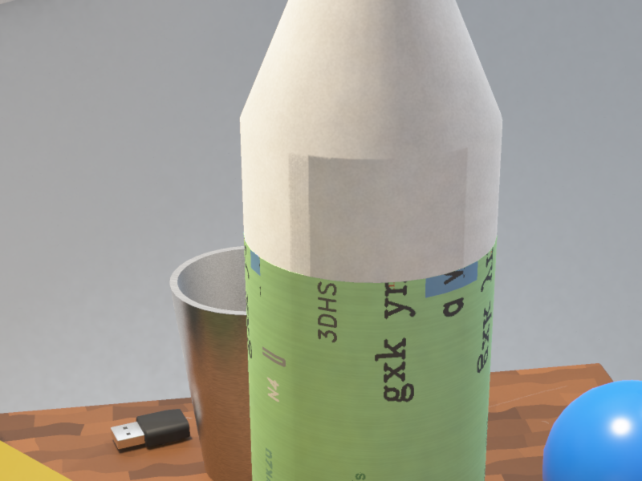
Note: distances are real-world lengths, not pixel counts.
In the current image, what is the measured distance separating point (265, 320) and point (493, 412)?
23.0 centimetres

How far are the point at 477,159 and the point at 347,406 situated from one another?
80 millimetres

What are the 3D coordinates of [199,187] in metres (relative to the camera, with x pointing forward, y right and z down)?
(2.652, -0.256, -0.111)

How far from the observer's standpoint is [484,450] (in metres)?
0.396

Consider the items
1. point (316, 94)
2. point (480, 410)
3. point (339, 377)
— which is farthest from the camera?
point (480, 410)

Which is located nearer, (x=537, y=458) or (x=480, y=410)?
(x=480, y=410)

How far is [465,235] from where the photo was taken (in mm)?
350

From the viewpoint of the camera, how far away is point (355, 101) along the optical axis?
0.331 meters

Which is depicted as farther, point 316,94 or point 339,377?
point 339,377

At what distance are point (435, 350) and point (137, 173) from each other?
2.424m

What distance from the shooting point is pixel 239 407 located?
0.493 m

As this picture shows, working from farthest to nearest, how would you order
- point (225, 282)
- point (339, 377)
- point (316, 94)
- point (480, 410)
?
point (225, 282), point (480, 410), point (339, 377), point (316, 94)

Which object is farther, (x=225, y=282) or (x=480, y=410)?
(x=225, y=282)

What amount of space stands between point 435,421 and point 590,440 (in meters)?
0.101

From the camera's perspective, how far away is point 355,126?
1.087 ft

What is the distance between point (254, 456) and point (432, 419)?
0.064m

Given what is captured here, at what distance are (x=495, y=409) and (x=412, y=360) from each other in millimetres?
228

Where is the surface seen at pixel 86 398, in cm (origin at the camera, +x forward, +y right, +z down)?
(184.8, -34.5, 23.2)

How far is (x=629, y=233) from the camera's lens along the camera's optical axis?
7.887ft

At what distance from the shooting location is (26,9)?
13.916ft

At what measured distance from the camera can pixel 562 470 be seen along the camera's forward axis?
0.451m

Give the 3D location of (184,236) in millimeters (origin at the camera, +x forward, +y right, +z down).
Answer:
(2408, -260, -7)

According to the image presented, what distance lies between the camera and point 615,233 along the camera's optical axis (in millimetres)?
2405
